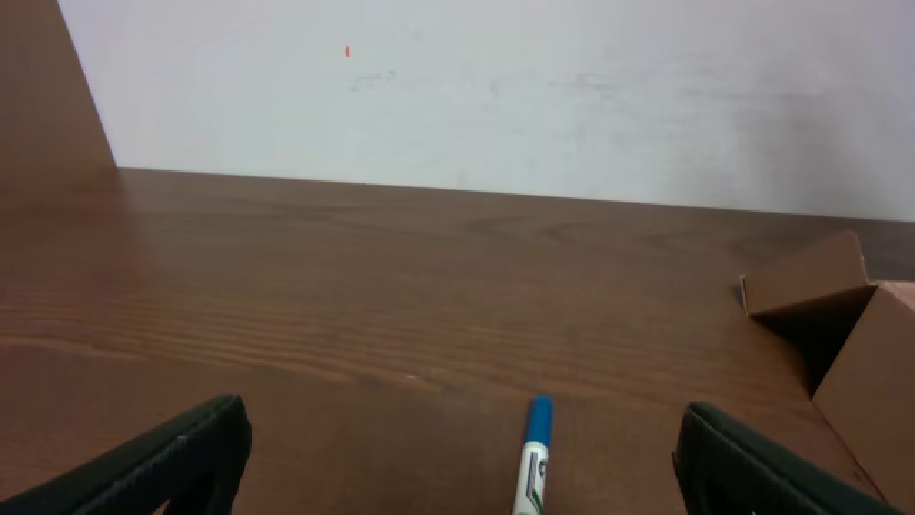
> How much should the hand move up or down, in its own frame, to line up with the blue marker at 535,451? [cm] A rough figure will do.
It's 15 centimetres down.
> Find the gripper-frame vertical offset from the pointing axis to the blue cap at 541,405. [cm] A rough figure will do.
It's 15 centimetres down in the gripper's frame.
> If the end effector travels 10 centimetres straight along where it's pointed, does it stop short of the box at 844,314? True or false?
true
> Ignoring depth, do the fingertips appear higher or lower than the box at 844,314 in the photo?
The fingertips are lower in the photo.
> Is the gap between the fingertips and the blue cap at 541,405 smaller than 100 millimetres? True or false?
false
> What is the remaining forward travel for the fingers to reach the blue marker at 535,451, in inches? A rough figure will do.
Around 5 inches forward.
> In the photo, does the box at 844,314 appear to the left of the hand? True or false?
false
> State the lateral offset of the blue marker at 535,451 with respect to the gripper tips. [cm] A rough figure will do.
Looks like 4 centimetres to the right.
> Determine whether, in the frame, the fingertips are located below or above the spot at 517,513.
The fingertips appear above the spot at 517,513 in the frame.
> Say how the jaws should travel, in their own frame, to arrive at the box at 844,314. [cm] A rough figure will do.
Move the gripper 27 centimetres to the right, 11 centimetres down and 21 centimetres forward.
